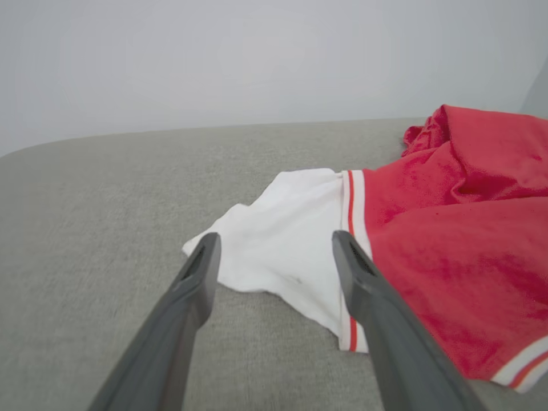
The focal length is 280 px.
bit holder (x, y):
Not in frame.
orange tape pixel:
Orange tape not found.
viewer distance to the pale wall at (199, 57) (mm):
445
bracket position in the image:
Can't see any bracket.
